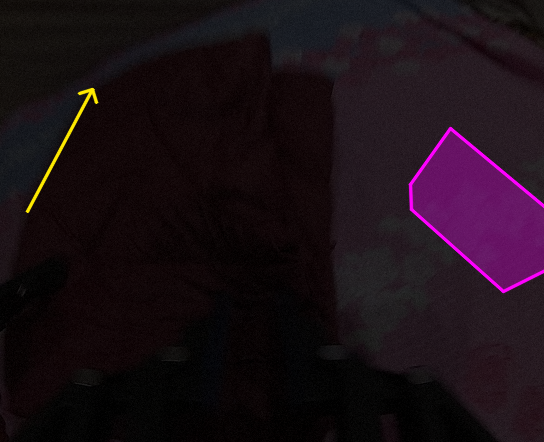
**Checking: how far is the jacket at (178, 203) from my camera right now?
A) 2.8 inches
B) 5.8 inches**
B

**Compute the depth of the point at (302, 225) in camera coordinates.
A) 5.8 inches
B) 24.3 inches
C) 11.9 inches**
A

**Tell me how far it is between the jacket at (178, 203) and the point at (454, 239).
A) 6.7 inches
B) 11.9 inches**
A

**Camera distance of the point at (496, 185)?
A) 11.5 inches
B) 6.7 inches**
B

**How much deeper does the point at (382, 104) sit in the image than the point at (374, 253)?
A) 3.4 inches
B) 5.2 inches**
A

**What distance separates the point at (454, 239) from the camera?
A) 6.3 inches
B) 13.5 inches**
A

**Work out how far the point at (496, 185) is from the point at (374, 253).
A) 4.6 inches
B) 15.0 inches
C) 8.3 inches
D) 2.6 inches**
A

